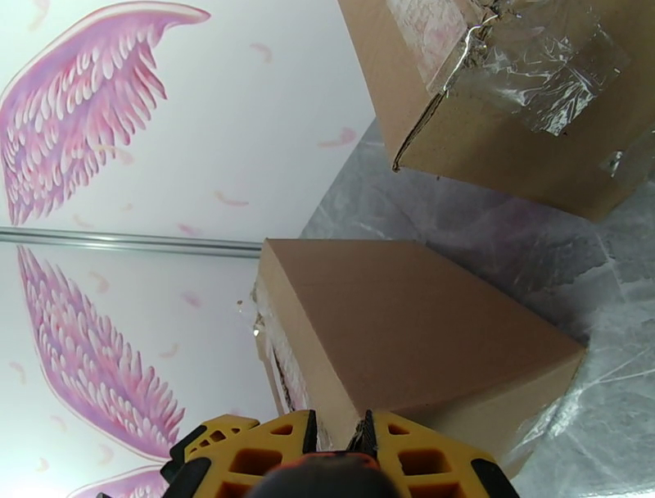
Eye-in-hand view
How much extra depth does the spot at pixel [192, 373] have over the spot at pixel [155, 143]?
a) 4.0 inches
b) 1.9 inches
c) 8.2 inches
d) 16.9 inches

c

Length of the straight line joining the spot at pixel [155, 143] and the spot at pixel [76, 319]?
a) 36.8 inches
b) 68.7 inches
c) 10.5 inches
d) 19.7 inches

d

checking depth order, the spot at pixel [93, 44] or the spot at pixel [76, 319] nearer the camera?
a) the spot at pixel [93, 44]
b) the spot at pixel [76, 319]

a

